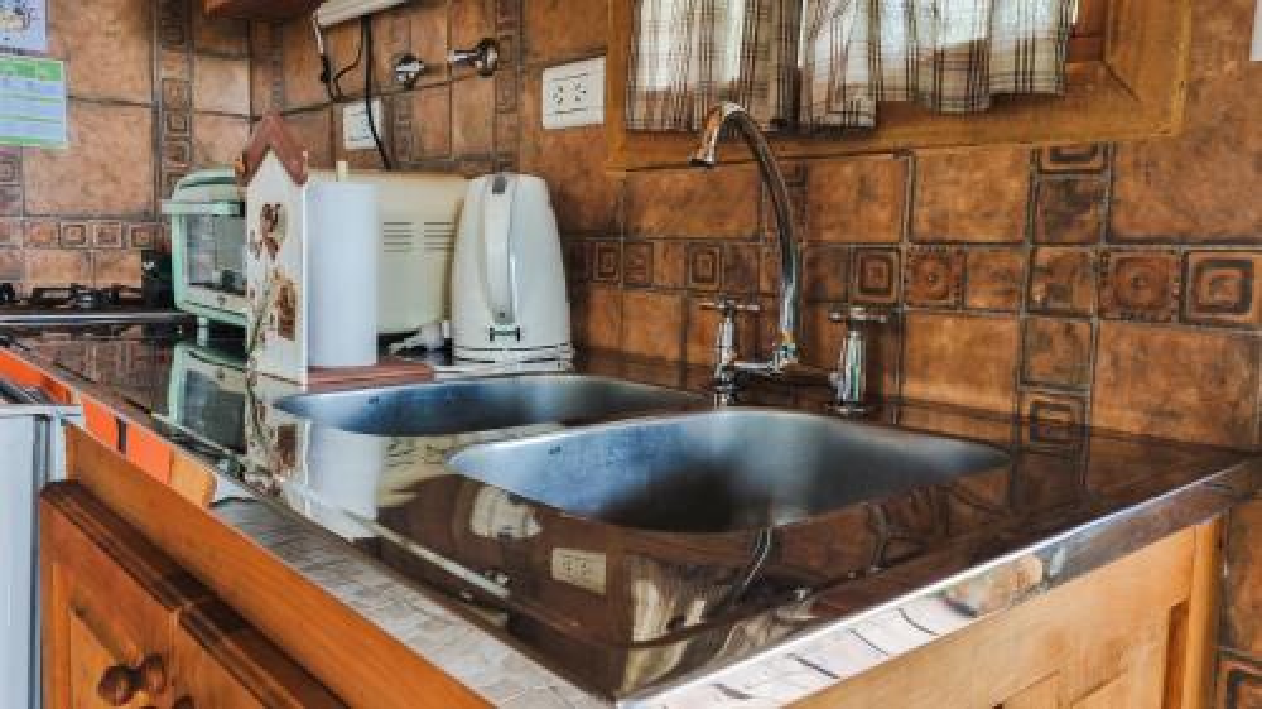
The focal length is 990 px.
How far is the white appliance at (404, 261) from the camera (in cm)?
150.7
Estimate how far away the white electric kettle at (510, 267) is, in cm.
141.7
